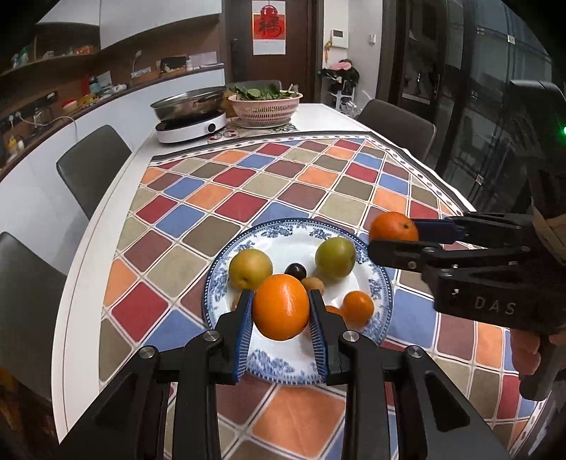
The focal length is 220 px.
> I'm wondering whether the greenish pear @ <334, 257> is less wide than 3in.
yes
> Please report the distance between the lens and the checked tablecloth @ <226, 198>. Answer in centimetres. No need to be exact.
38cm
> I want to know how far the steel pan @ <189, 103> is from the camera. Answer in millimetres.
502mm
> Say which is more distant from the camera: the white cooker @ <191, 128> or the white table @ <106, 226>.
the white cooker
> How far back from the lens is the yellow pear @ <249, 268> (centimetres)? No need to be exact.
22cm
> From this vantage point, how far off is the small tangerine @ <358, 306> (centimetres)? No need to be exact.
20cm
